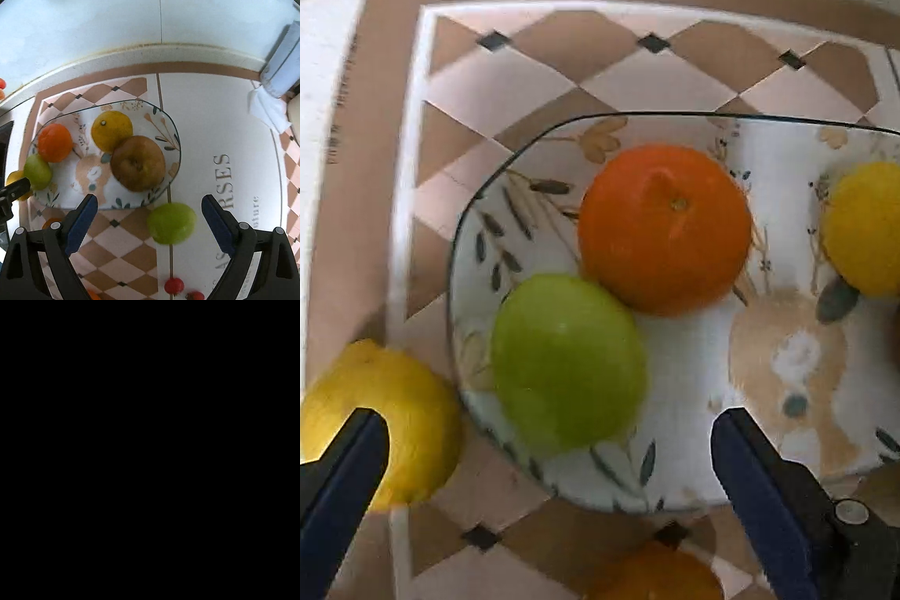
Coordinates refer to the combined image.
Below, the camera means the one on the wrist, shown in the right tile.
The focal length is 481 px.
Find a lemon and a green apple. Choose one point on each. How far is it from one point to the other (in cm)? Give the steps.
Lemon: pixel (415, 412), depth ≈ 14.7 cm
Green apple: pixel (566, 360), depth ≈ 14.5 cm
Gap in the image plane ≈ 5.2 cm
Depth gap = 14.7 - 14.5 = 0.2 cm
Straight-line distance = √(gap in the image plane² + depth gap²) = √(5.2² + 0.2²) = 5.2 cm
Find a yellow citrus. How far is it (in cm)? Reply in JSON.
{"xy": [881, 226], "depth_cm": 15.5}
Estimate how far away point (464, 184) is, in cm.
21.4
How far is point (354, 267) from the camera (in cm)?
20.8
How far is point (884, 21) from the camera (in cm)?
23.4
